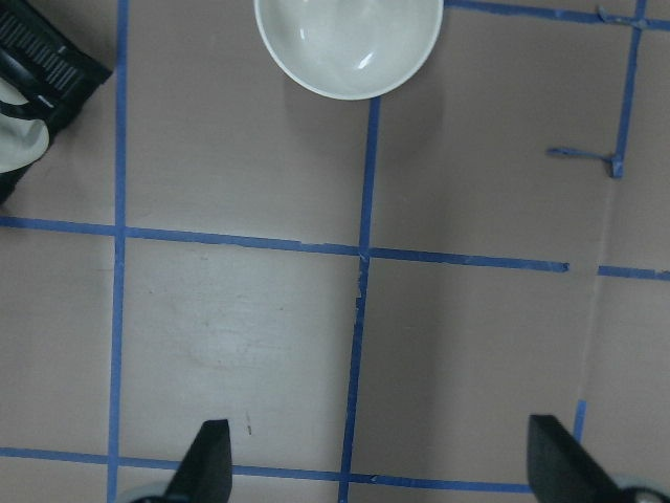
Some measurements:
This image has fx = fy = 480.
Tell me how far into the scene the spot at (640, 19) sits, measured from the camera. 18.3 inches
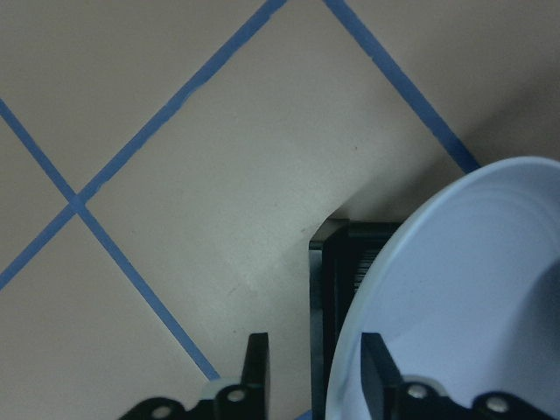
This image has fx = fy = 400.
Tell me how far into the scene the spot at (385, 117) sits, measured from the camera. 10.1 inches
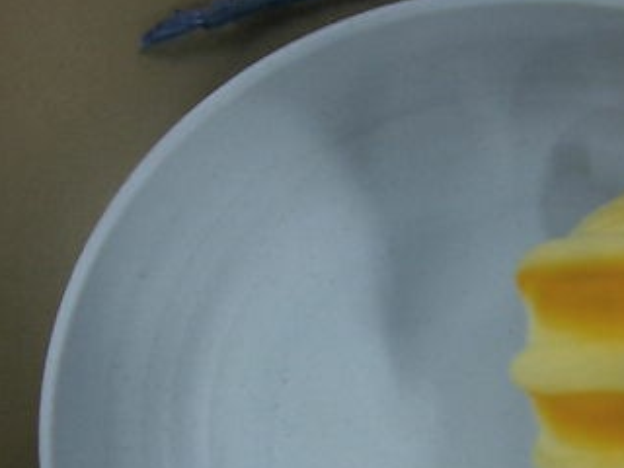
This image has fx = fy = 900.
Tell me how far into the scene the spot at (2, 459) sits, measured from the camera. 9.1 inches
